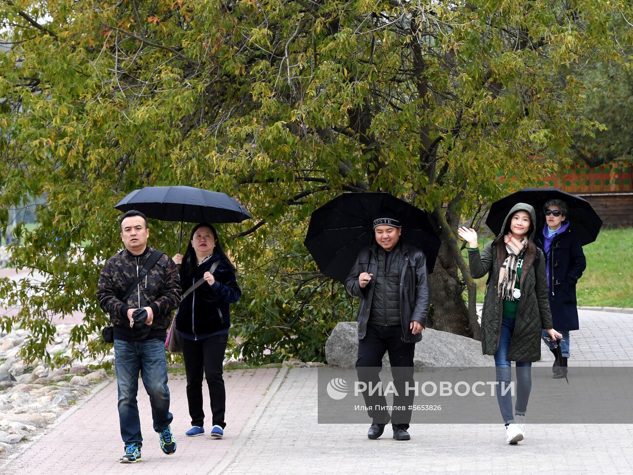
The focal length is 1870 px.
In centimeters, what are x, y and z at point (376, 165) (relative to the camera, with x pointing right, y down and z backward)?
(64, -76, -1989)

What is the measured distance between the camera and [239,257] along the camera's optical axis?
21813 millimetres

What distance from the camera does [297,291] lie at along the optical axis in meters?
24.4

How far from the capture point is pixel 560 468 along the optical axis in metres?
11.7

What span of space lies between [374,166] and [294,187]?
42.8 inches

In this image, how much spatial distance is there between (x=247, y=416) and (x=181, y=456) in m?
3.10

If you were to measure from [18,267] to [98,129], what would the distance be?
10.5ft

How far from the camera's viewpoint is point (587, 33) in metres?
18.8

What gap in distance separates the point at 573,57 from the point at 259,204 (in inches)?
167

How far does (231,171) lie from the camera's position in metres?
18.0

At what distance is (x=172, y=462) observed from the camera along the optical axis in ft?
41.8

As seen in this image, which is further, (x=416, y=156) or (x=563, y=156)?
(x=563, y=156)

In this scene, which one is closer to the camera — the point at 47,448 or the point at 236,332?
the point at 47,448

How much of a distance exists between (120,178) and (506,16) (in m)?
4.90

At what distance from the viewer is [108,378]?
2158 centimetres

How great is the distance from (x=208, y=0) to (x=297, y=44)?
5.35 feet

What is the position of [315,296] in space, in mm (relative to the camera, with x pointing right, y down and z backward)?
(-19, 773, -24469)

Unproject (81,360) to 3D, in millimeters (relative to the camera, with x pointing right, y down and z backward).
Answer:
(-2874, 1499, -22924)

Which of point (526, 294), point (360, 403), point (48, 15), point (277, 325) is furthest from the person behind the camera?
point (277, 325)

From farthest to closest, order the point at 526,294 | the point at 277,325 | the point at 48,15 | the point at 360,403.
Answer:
the point at 277,325 > the point at 48,15 > the point at 360,403 > the point at 526,294

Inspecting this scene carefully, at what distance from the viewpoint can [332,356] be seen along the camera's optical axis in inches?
839

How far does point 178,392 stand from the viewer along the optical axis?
19063mm
